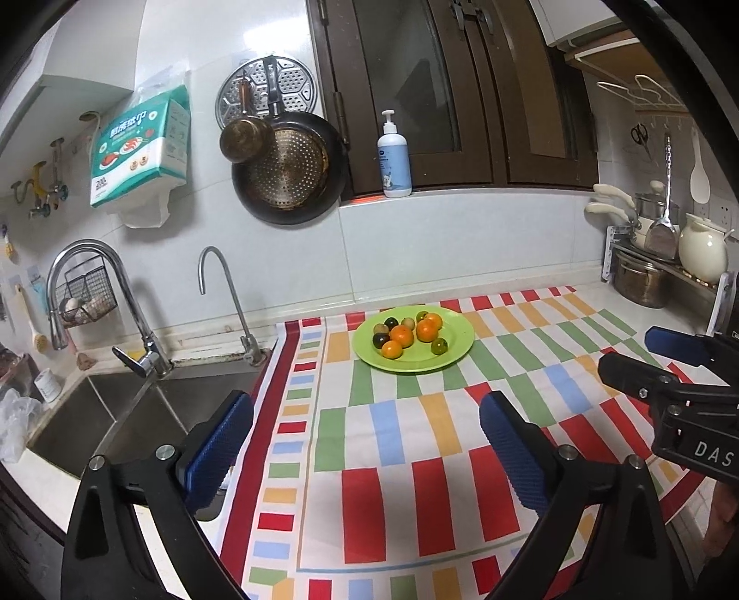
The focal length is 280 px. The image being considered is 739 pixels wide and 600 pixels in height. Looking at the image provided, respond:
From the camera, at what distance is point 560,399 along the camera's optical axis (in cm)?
31.6

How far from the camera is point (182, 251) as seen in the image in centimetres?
53.5

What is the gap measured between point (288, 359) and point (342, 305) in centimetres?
16.6

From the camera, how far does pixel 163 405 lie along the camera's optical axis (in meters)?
0.46

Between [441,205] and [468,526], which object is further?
[441,205]

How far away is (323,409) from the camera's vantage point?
0.39 metres

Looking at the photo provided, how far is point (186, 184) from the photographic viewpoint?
0.47 m

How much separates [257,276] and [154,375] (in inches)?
14.52

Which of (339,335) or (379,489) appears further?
(339,335)

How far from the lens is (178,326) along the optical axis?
2.018 ft

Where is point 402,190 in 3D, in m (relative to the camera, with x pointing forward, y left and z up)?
(0.532, -0.072, 0.248)

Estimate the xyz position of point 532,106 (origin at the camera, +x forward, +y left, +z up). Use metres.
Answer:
(0.490, -0.430, 0.535)

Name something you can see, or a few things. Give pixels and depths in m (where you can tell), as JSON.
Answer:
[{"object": "green plate", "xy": [454, 350], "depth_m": 0.451}, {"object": "steel sink", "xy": [116, 416]}]

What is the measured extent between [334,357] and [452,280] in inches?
12.26

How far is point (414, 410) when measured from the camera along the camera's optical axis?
1.192 feet

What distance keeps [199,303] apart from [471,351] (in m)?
0.60

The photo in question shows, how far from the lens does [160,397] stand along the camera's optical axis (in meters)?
0.48

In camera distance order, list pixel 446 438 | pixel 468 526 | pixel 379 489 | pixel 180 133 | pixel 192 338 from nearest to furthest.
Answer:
pixel 468 526
pixel 379 489
pixel 446 438
pixel 180 133
pixel 192 338
